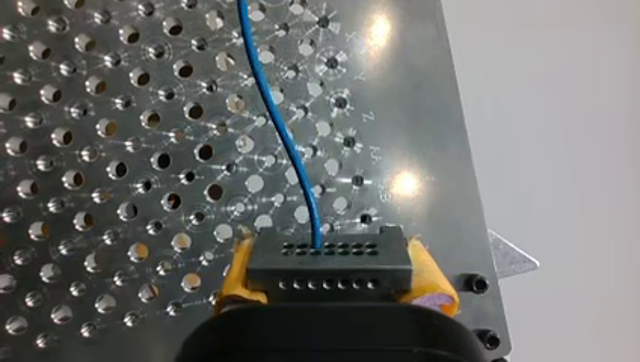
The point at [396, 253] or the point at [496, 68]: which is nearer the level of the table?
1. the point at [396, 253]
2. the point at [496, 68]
2
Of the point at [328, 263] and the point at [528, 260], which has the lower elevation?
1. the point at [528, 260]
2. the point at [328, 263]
1
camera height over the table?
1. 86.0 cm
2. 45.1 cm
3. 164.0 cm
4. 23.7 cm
4
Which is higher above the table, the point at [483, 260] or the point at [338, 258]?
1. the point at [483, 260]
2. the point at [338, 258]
2
